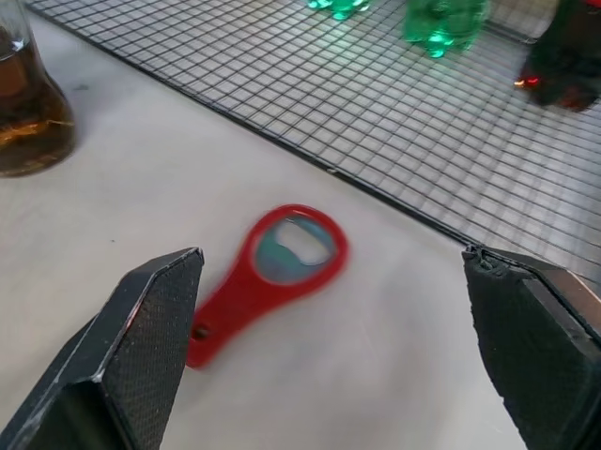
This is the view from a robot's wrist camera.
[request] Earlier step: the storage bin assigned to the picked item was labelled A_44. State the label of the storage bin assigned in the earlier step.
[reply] A_44
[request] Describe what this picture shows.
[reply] A red bottle opener lies on a white surface between two dark gripper fingers, with a black wire rack and several bottles around it.
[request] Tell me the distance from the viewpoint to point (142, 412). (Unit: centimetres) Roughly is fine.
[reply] approximately 7cm
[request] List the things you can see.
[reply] Red bottle opener, wire rack, brown bottle, green bottles, dark bottle, gripper fingers
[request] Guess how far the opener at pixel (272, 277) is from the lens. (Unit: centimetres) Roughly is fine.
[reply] approximately 16cm
